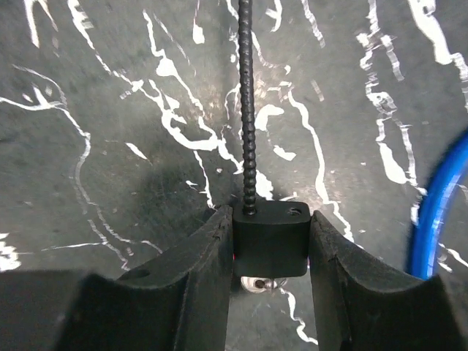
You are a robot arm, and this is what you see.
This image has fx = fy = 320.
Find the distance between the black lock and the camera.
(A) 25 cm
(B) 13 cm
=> (B) 13 cm
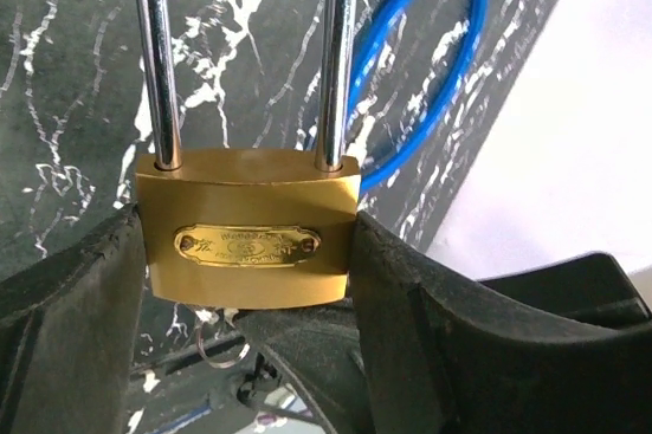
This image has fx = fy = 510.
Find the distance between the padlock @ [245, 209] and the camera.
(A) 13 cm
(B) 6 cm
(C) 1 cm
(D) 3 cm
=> (A) 13 cm
